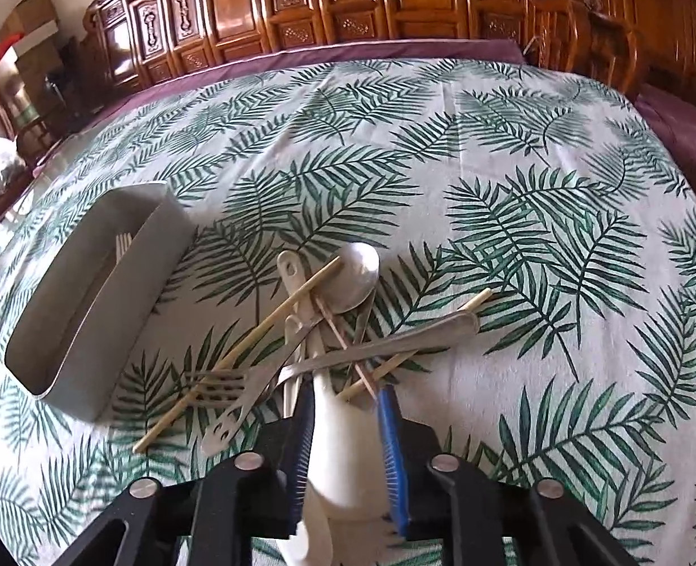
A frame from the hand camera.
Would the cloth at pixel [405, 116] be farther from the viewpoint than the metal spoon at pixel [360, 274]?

Yes

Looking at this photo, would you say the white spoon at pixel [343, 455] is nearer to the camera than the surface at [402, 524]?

No

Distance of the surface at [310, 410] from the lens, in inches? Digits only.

4

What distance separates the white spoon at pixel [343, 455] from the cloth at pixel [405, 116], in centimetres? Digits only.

35

